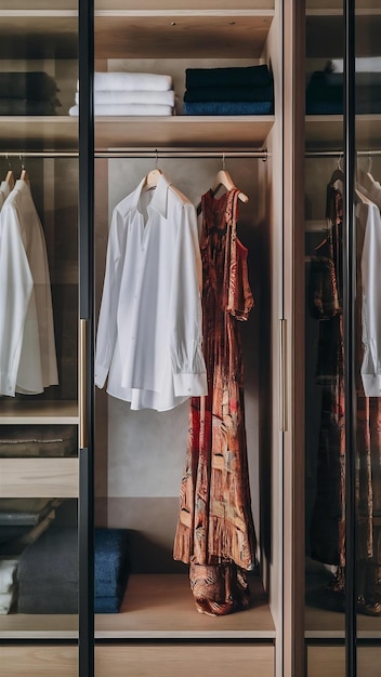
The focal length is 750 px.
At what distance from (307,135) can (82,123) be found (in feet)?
1.99

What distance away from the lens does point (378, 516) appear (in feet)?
4.19

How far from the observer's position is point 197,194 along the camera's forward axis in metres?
2.86

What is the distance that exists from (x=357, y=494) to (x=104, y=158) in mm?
1770

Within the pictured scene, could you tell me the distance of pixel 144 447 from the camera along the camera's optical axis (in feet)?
9.40

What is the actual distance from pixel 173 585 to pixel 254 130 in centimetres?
161

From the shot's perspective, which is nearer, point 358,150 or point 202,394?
point 358,150

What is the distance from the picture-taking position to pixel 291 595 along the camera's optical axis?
2072mm

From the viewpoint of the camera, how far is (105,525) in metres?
2.86

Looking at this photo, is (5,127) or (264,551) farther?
(264,551)

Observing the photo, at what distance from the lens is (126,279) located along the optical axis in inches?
98.0

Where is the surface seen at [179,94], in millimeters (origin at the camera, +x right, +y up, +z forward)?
(-43, 917, 2832)

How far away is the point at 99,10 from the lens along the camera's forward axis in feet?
7.71

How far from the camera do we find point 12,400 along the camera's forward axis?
6.67 ft

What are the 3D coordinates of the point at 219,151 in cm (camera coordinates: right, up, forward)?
(10, 67, 270)

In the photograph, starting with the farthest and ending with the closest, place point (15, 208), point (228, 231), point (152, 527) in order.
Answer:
1. point (152, 527)
2. point (228, 231)
3. point (15, 208)

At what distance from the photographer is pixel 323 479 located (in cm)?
172

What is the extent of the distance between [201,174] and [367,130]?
1552 mm

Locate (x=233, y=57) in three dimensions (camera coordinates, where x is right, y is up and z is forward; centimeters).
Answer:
(16, 105, 282)

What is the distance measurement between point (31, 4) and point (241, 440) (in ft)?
4.68

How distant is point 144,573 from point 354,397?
1.66 meters

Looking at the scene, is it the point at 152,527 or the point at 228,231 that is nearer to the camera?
the point at 228,231

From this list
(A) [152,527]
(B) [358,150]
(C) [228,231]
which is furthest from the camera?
(A) [152,527]
